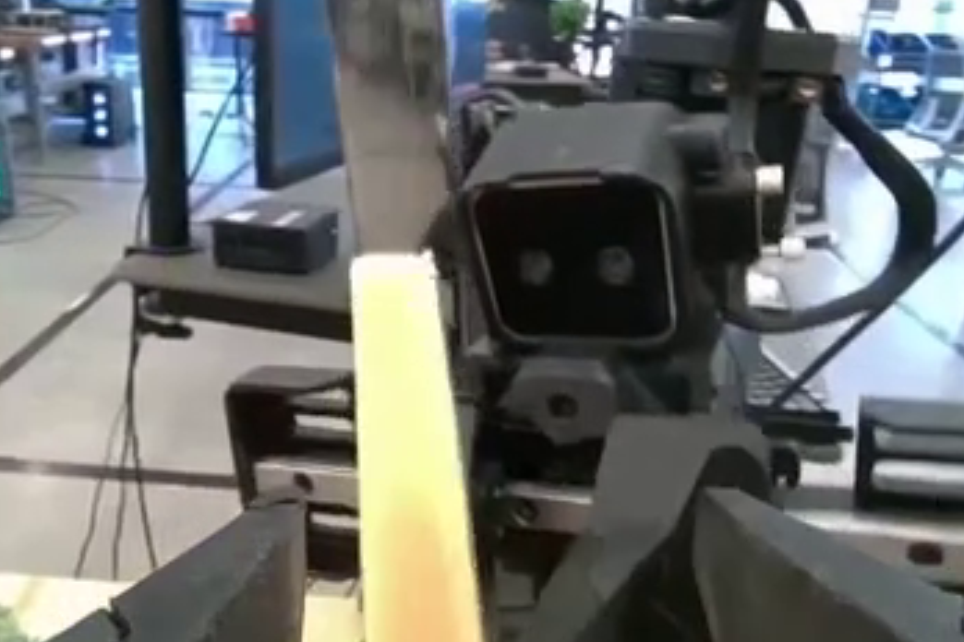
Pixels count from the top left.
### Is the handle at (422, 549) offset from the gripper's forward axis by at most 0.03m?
yep

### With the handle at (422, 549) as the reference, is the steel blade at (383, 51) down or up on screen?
up

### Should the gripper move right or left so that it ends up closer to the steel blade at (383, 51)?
left

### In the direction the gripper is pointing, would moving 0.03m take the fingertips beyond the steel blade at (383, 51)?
nope

